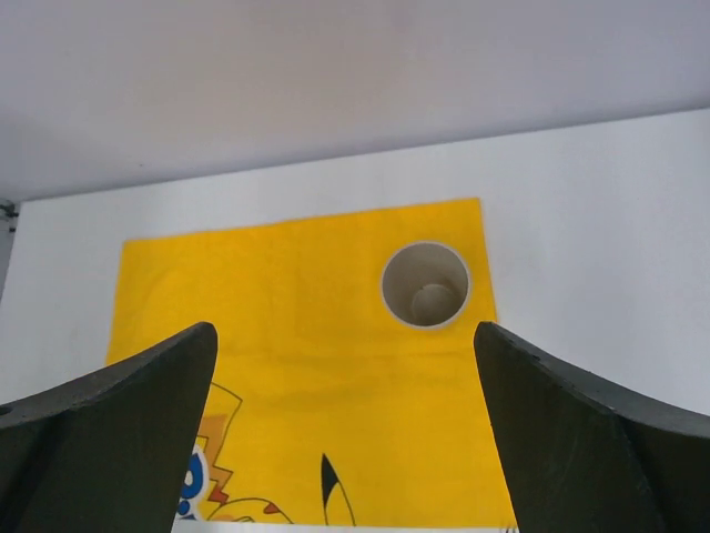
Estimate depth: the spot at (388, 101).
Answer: 53.4 cm
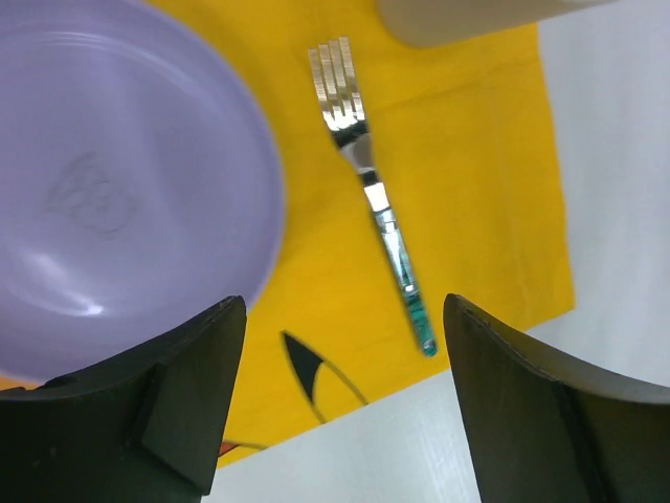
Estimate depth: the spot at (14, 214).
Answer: 21.0 cm
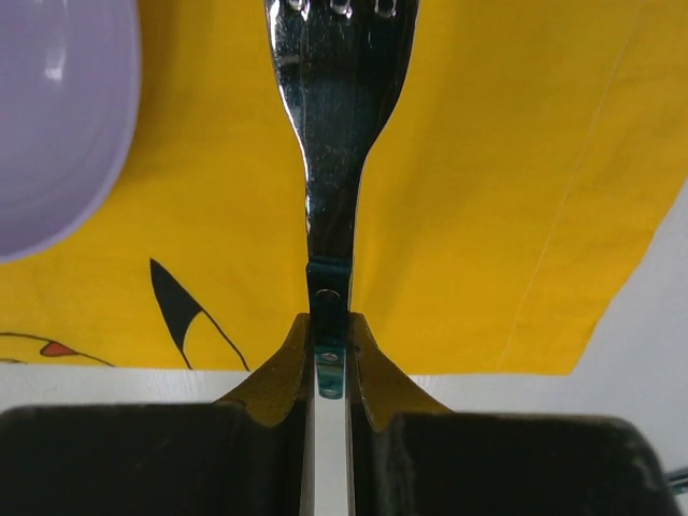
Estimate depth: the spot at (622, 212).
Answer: 17.4 cm
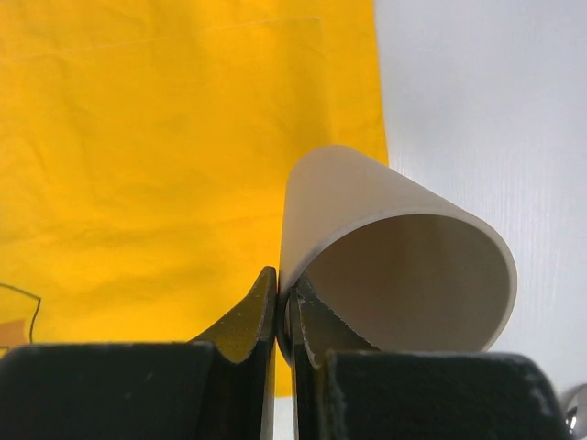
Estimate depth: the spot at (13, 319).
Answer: 33.3 cm
